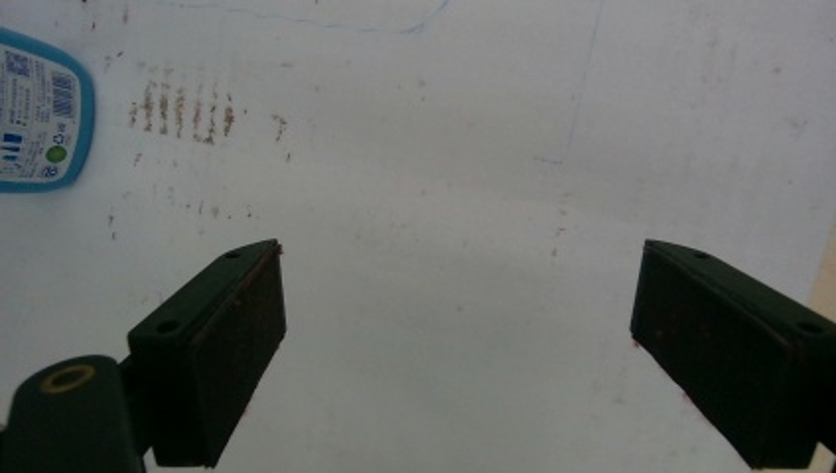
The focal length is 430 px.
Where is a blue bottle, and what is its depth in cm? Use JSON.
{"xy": [44, 79], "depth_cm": 24.2}
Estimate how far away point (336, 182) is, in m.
0.251
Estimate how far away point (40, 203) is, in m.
0.292
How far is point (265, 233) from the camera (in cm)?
26.1
